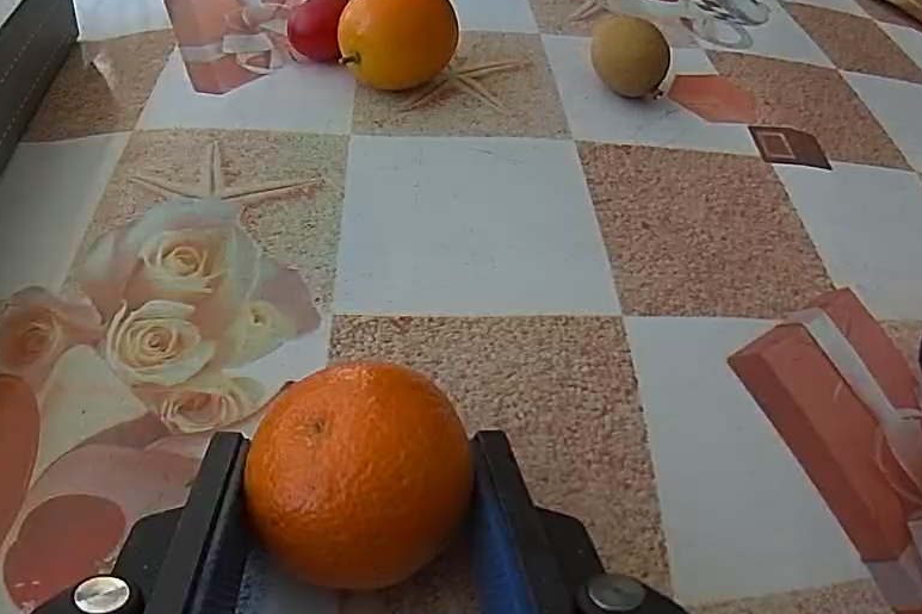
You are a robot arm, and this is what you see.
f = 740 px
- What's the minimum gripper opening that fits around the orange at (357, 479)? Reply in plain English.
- 3.3 centimetres or so.
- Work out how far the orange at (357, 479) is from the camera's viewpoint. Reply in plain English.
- The depth is 9.8 centimetres.
